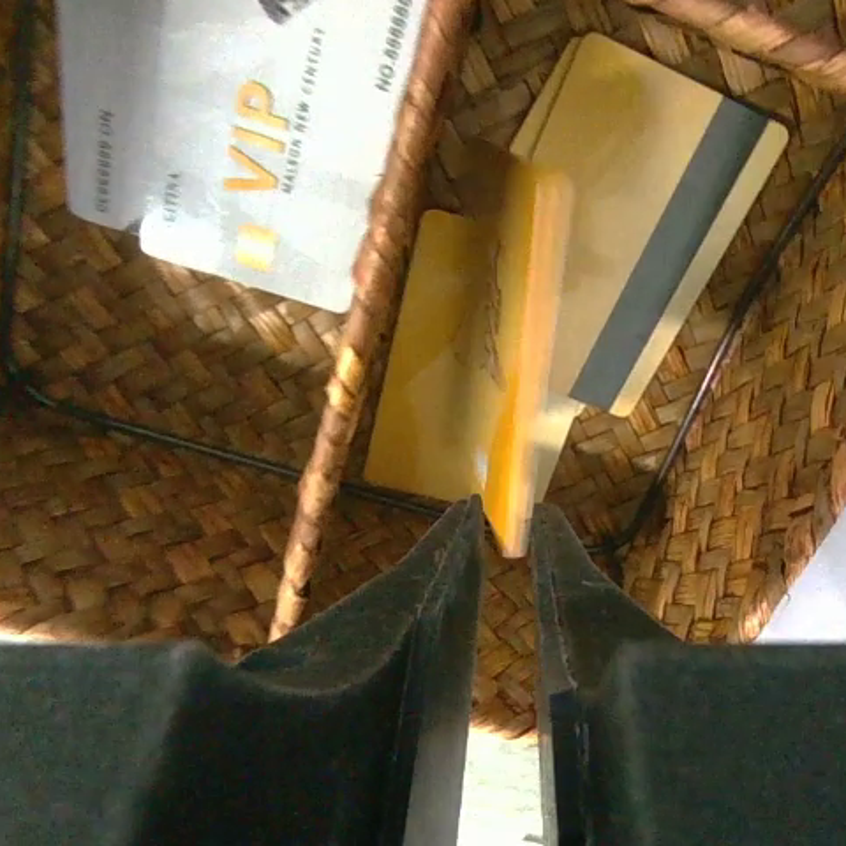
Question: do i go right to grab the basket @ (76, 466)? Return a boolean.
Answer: false

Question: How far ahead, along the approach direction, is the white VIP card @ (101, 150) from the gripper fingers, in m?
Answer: roughly 0.084 m

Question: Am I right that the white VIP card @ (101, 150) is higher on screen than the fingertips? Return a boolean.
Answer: true

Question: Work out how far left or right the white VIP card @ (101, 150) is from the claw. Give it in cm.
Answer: 9.8 cm left

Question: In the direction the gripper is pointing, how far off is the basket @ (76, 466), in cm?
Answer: roughly 3.8 cm

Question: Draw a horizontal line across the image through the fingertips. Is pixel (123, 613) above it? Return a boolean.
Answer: false

